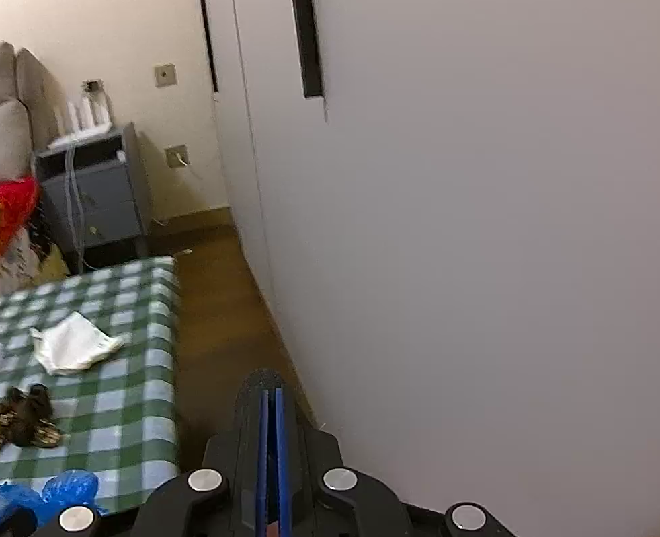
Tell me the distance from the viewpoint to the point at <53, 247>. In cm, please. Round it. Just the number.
114
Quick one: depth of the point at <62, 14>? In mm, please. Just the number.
1139
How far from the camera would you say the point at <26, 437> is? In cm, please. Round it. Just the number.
31
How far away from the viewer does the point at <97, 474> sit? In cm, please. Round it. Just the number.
29
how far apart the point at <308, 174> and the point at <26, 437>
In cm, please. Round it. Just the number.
41
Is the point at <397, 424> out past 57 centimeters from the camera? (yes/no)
No
